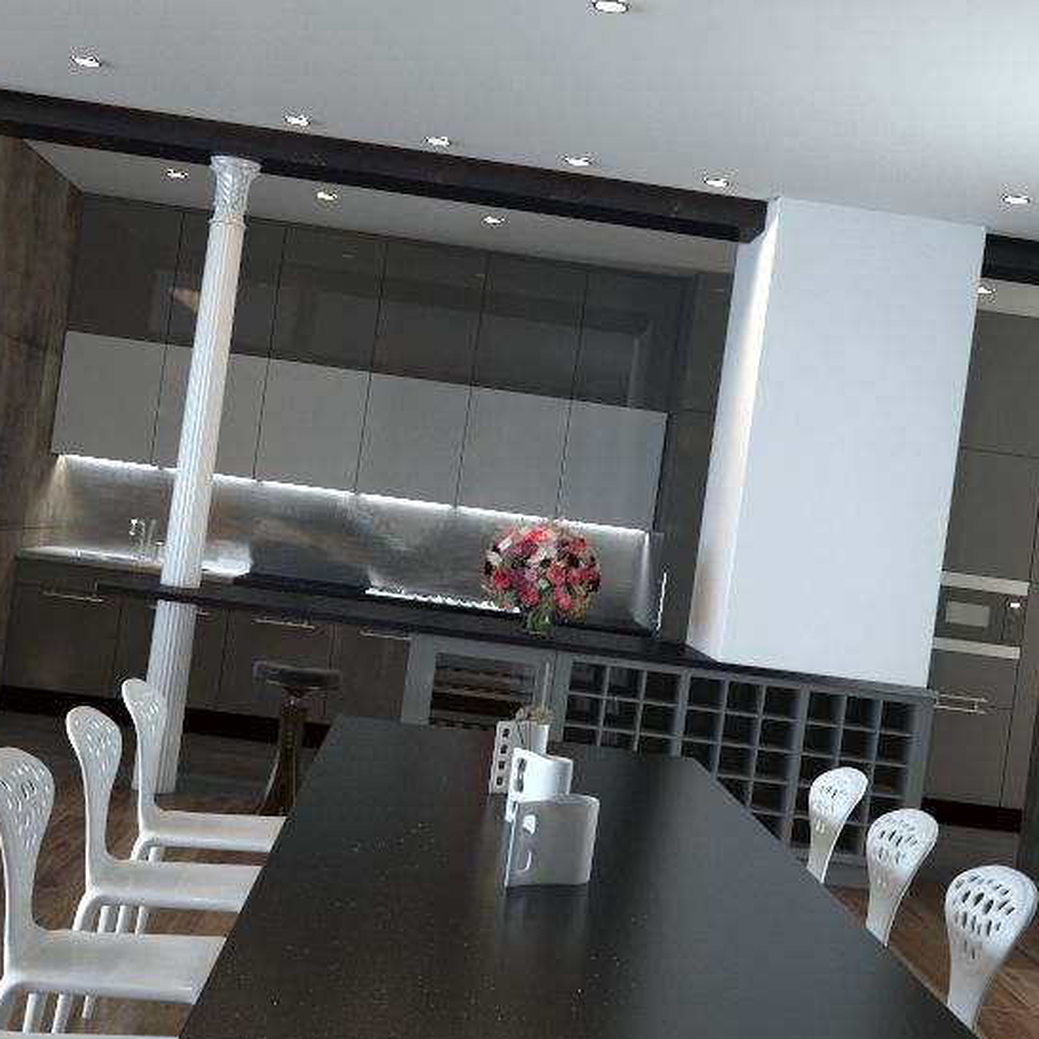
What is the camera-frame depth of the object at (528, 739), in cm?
444.4
